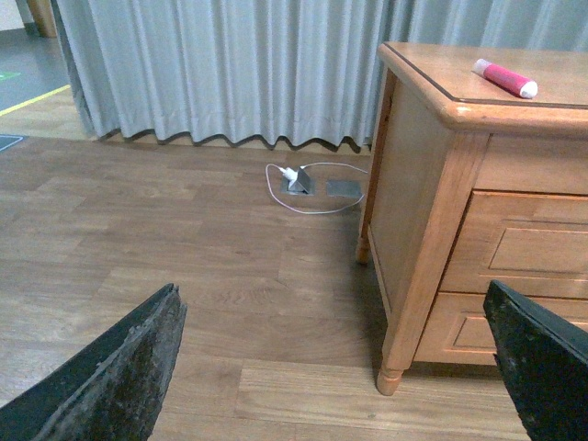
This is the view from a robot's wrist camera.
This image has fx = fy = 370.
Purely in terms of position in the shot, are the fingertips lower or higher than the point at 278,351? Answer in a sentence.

In the shot, the fingertips appear higher than the point at 278,351.

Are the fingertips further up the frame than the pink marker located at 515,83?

No.

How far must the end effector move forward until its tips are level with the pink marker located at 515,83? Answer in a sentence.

Counting only the direction the gripper points, the pink marker located at 515,83 is ahead of the jaw tips by 30.9 cm.

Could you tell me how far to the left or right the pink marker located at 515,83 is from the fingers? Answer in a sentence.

The left/right gap between the gripper fingers and the pink marker located at 515,83 measures 21.4 cm to the right.

